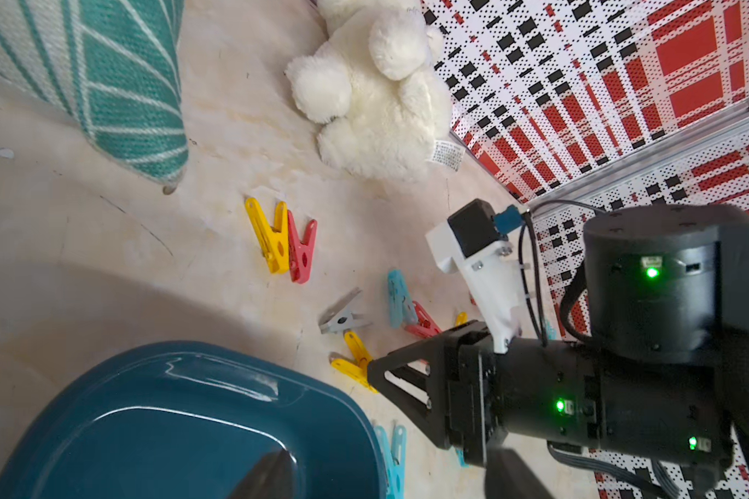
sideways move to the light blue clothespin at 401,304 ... right by 1.5 centimeters
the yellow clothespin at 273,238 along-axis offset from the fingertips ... 18.7 centimeters
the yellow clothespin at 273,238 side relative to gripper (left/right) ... left
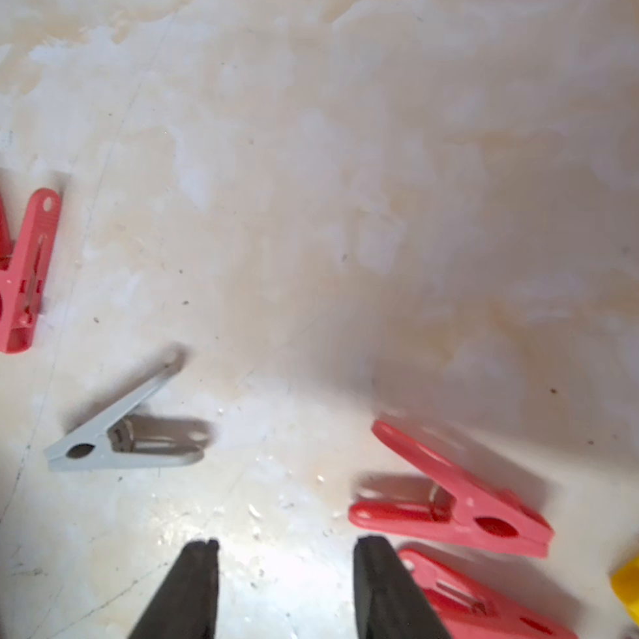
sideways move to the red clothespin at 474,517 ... right by 5.0 centimeters
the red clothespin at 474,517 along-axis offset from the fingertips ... 2.8 centimeters
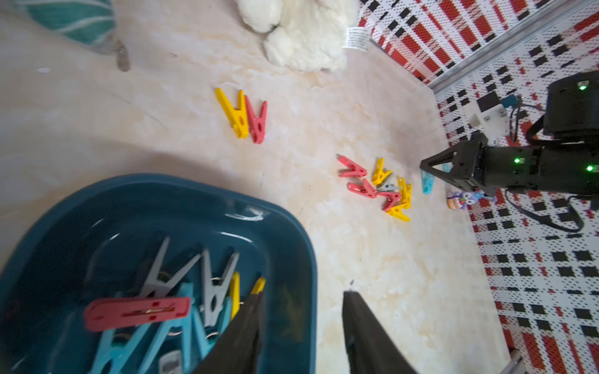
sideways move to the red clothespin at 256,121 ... left by 5.2 centimeters
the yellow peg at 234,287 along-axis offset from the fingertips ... 6.0 centimeters
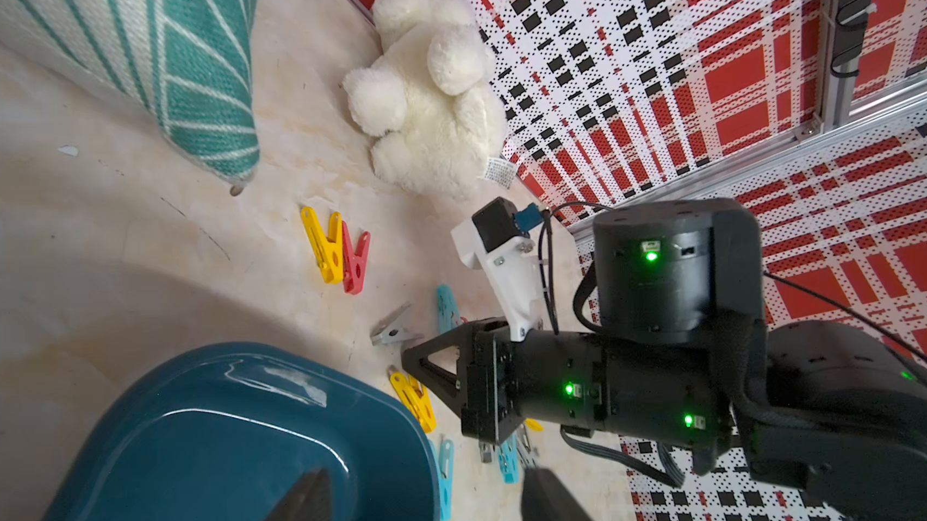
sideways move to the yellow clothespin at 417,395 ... left by 0.6 centimeters
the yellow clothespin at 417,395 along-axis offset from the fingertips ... 17.1 centimeters
